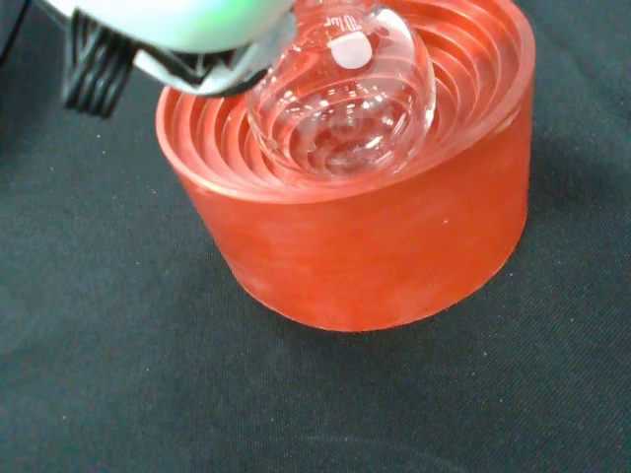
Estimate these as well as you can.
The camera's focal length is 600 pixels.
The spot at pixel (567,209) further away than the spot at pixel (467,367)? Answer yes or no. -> Yes.
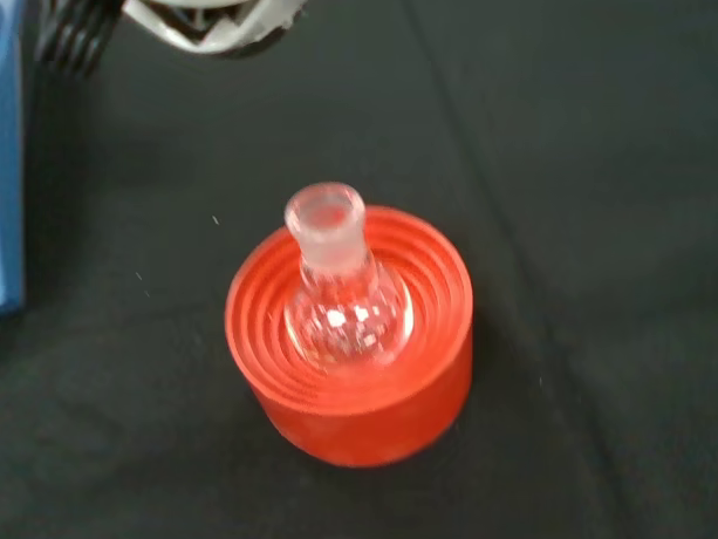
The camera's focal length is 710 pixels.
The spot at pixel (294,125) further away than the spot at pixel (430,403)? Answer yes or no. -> Yes.
